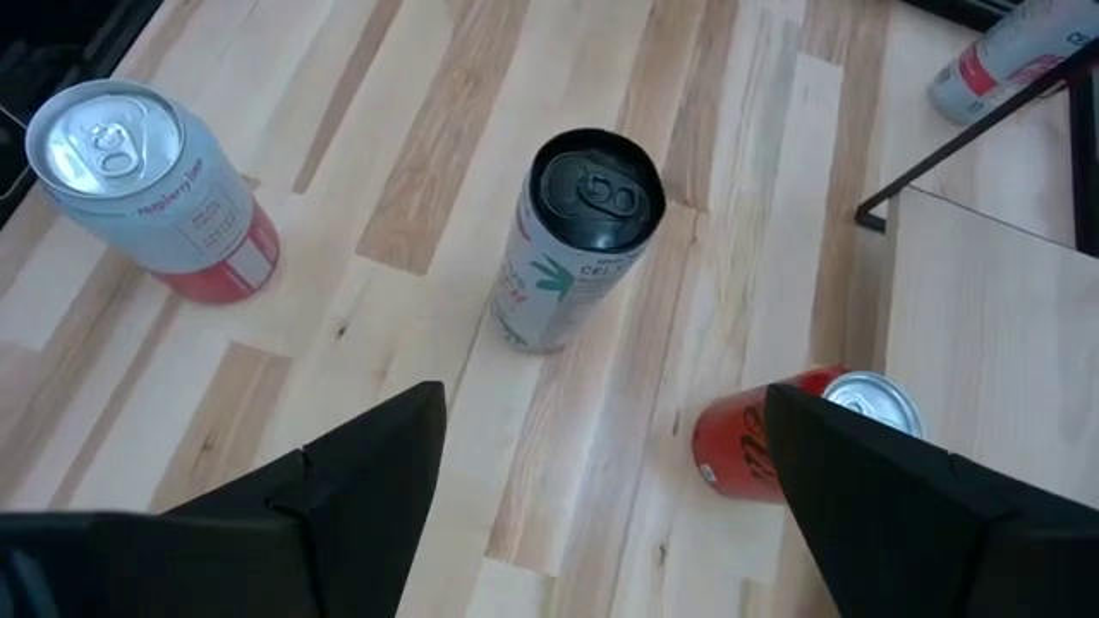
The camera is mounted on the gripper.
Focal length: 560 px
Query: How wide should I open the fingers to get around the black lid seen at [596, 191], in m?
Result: 0.052 m
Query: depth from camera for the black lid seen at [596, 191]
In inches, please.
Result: 8.5 in
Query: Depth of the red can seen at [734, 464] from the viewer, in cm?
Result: 29.9 cm
